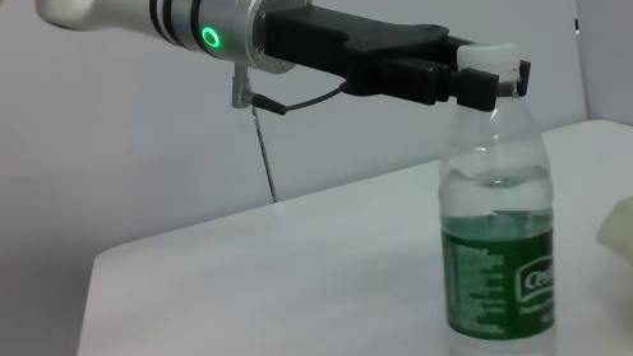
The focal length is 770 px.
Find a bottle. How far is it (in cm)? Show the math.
Position in the image: (494, 166)
Opposite edges: (442, 222), (552, 219)
Size in pixels = √((552 − 442)² + (222 − 219)²) = 110 px
Actual size ≈ 5.7 cm
Distance = focal length × actual size / size in pixels = 770 × 5.7 / 110 = 39.9 cm
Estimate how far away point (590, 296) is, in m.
0.510
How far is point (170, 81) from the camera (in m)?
0.807
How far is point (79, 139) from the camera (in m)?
0.788
